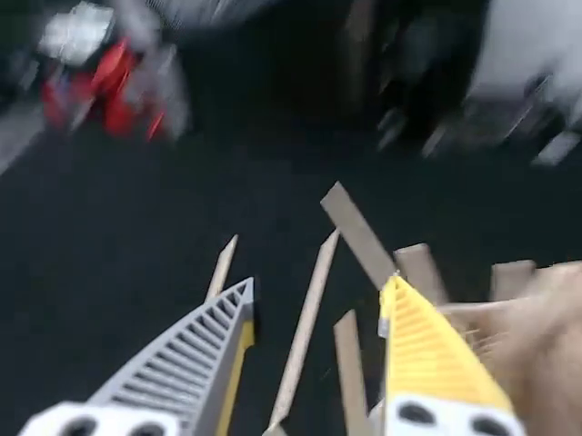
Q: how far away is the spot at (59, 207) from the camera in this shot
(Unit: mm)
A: 437 mm
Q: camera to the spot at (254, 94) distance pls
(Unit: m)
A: 0.510 m
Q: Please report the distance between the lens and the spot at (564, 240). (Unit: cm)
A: 36.6 cm
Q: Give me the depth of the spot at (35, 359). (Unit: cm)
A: 34.9 cm
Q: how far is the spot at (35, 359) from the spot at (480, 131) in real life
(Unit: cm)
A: 48.2 cm
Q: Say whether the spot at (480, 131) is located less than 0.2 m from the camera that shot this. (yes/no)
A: No
